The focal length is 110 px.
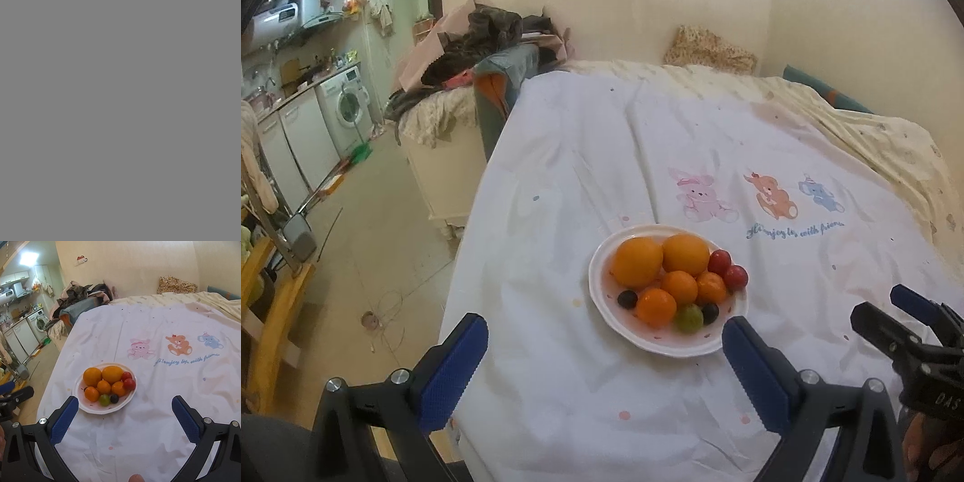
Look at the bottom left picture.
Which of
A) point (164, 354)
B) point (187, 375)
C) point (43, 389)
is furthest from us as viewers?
point (43, 389)

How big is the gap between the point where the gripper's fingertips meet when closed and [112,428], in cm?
16.5

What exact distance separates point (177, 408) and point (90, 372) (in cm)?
28.1

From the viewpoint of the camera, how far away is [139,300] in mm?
939

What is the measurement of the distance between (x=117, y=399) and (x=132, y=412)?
0.058 metres

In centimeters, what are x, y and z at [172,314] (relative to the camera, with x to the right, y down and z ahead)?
(33.5, -31.1, 64.7)

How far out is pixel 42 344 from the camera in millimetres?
2233

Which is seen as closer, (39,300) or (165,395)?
(165,395)

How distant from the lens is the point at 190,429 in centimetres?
6.4

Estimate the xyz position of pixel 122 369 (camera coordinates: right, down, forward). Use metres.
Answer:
(0.008, 0.027, 0.373)

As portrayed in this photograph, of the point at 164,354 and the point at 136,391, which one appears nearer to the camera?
the point at 136,391

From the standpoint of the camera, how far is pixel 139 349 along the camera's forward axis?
1.498 feet

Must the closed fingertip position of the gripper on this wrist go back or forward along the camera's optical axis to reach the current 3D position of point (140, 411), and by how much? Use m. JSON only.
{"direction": "forward", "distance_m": 0.127}

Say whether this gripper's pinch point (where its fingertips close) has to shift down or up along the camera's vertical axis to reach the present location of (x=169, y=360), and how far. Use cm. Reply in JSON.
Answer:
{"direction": "up", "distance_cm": 4.3}

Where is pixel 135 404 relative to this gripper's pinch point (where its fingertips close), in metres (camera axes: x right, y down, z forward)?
(0.033, 0.070, 0.149)

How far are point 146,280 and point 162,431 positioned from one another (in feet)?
5.744

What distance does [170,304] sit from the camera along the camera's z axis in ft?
2.721

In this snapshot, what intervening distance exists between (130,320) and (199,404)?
568 mm

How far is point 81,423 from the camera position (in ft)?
0.839

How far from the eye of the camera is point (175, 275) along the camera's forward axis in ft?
3.869

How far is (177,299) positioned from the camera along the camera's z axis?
0.879m

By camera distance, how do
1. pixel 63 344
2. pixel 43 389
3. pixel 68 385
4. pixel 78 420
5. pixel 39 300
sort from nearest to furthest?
pixel 78 420 → pixel 68 385 → pixel 63 344 → pixel 43 389 → pixel 39 300

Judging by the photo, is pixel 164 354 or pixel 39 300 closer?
pixel 164 354

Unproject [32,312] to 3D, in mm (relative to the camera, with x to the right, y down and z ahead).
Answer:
(-2120, -1187, 1967)

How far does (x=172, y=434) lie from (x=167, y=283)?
1.710 meters

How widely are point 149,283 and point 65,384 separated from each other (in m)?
1.679

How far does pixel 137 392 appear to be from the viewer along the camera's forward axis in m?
0.308
